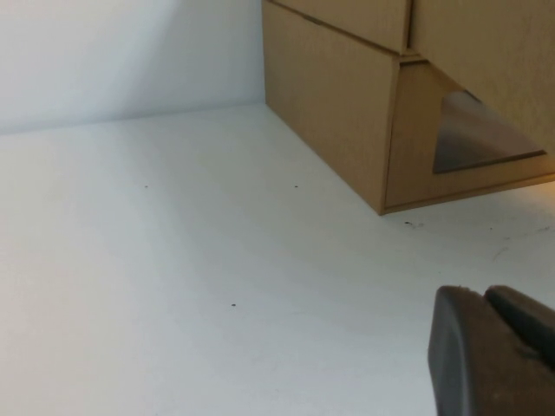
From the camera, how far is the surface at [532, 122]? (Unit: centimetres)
Approximately 28.4cm.
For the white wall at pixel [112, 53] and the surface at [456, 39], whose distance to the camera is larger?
The white wall at pixel [112, 53].
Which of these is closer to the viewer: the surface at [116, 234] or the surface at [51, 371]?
The surface at [51, 371].
